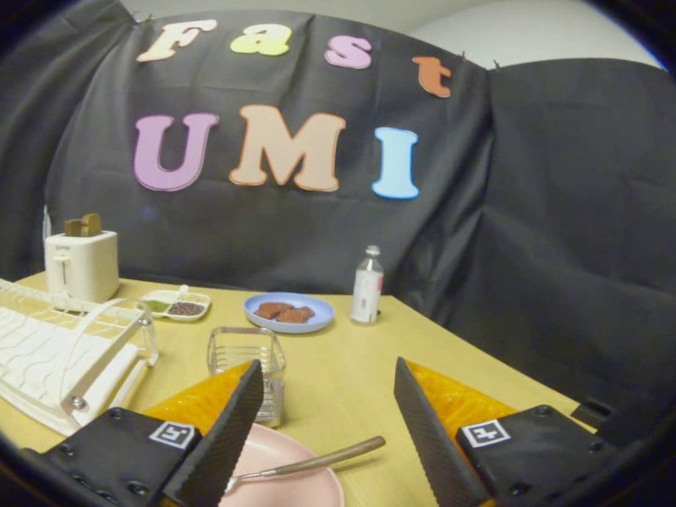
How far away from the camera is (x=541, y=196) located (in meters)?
0.77

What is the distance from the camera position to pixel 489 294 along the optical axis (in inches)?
37.32

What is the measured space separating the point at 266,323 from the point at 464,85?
1.39 m

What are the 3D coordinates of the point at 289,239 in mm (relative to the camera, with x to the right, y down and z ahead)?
(-165, -54, 940)

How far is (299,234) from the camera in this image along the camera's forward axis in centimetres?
94.5

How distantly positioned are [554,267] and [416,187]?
0.61 m

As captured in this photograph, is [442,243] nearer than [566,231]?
No

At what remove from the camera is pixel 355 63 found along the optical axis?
87.5 centimetres

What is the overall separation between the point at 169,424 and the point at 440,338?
54.9cm

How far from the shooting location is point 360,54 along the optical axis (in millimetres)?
870

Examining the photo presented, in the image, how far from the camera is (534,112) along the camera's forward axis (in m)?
0.76

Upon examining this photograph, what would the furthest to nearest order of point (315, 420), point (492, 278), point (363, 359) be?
point (492, 278) > point (363, 359) > point (315, 420)

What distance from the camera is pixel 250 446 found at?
20.2 cm

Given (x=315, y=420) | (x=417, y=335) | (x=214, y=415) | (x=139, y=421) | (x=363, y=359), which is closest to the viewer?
(x=139, y=421)

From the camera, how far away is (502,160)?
94.5cm

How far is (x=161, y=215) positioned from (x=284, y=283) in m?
0.52

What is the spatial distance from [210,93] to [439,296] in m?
1.26

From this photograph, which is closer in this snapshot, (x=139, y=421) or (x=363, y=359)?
(x=139, y=421)

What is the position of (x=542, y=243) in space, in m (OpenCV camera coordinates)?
(0.700, -0.044, 0.760)

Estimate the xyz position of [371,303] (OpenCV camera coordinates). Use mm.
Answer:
(78, 131, 622)

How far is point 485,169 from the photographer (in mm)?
1024

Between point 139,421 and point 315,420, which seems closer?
point 139,421

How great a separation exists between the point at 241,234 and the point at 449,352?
74.9 cm
